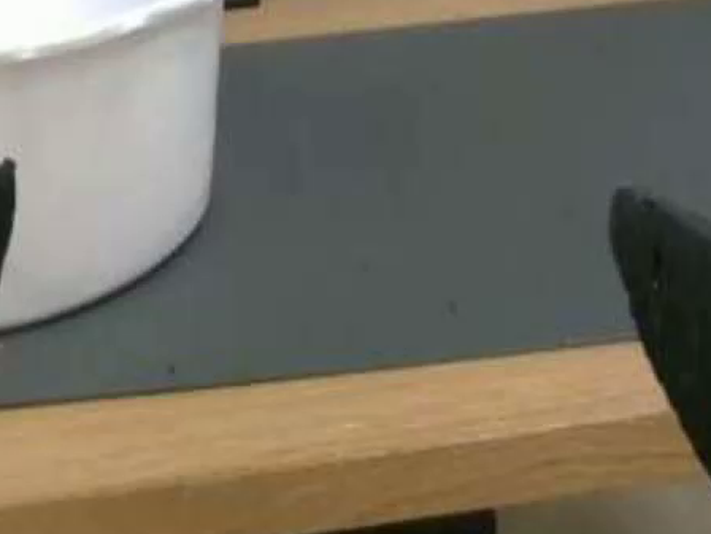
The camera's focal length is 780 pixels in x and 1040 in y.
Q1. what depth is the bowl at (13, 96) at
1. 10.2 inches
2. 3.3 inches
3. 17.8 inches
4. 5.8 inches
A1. 1.

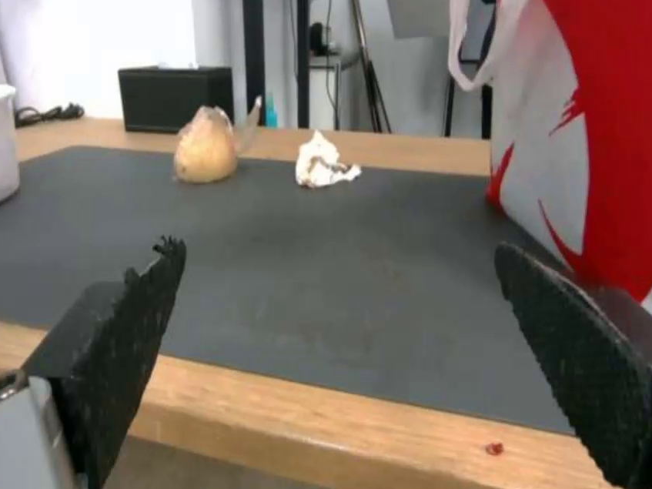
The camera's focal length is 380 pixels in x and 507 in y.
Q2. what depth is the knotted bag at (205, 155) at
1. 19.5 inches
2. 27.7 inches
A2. 1.

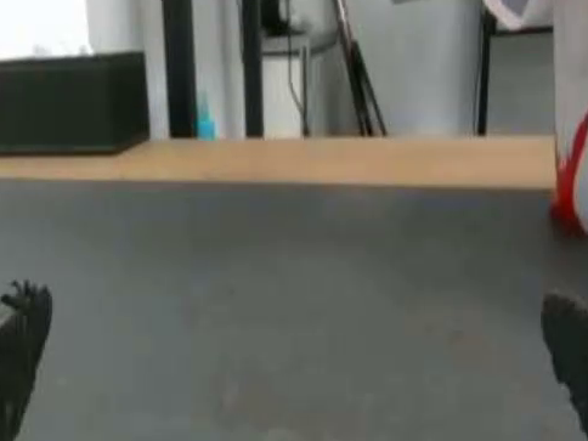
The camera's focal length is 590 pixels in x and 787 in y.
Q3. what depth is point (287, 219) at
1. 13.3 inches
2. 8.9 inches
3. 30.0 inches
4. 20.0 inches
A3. 4.

